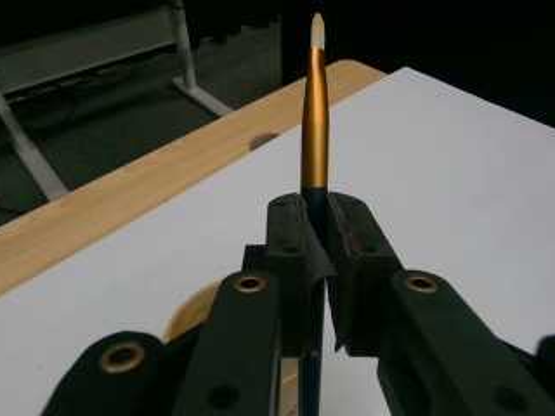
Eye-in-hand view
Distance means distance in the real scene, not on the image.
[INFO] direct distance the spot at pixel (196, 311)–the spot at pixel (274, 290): 14.1 cm
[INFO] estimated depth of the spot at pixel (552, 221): 33.7 cm
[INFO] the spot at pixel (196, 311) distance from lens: 19.9 cm
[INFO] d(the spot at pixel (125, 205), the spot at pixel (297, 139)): 19.2 cm
